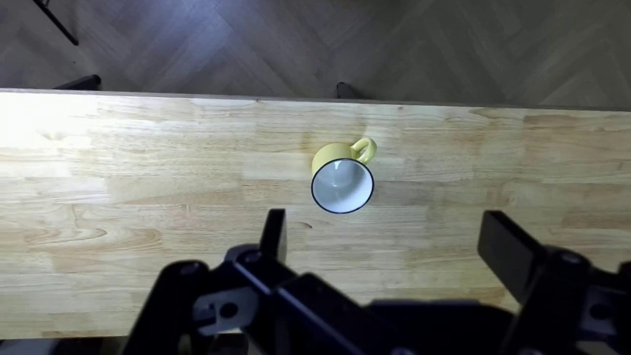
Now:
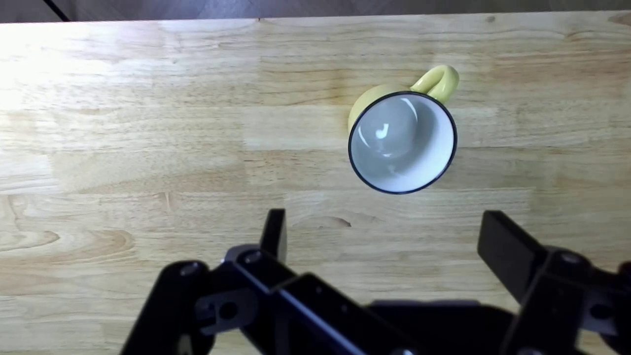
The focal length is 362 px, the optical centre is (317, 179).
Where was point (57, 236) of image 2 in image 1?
[105, 232]
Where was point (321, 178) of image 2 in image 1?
[293, 197]
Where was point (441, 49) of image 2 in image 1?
[370, 123]
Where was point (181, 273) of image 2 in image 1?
on the gripper
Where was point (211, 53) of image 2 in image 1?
[224, 119]
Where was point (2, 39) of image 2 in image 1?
[81, 104]
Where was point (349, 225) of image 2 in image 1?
[311, 227]
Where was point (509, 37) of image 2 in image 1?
[411, 118]
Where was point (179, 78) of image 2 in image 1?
[202, 133]
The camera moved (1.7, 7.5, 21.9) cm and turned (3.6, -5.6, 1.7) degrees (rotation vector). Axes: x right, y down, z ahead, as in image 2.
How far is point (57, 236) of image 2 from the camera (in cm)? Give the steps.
Match in image 1: (105, 232)
Lens distortion: small
With the camera's turn undone = (105, 232) rotated by (-3.6, 5.6, -1.7) degrees = (150, 258)
Parallax in x = 150 - 57 = 93 px
Pixels from centre = 150 - 317 = -167 px
Depth = (focal length * move right - pixels from centre * move ahead) / parallax = (362 * 1.7 - (-167) * 21.9) / 93 = (615.4 - (-3657.3)) / 93 = 4272.7 / 93 = 45.9 cm
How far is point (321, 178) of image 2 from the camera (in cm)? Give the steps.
Match in image 1: (293, 197)
Lens distortion: small
With the camera's turn undone = (293, 197) rotated by (-3.6, 5.6, -1.7) degrees = (329, 220)
Parallax in y = 220 - 178 = 42 px
Pixels from centre = 220 - 179 = 41 px
Depth = (focal length * move down - pixels from centre * move ahead) / parallax = (362 * 7.5 - 41 * 21.9) / 42 = (2715 - 897.9) / 42 = 1817.1 / 42 = 43.3 cm
